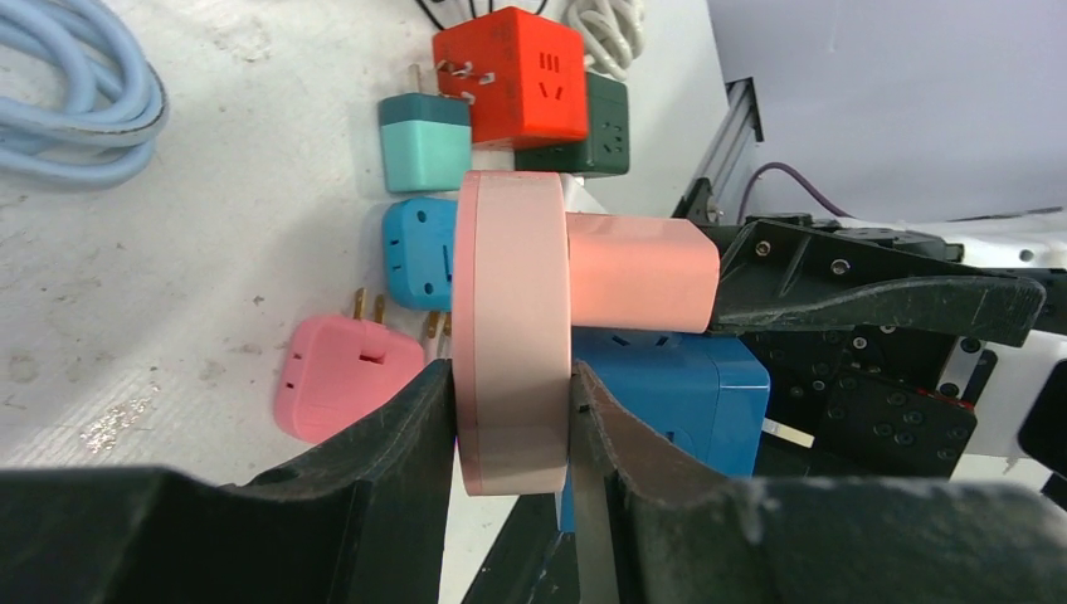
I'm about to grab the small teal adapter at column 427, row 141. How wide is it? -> About 4.5 cm
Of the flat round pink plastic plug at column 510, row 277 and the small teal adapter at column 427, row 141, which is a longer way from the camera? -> The small teal adapter
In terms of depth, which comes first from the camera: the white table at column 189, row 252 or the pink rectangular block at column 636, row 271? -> The pink rectangular block
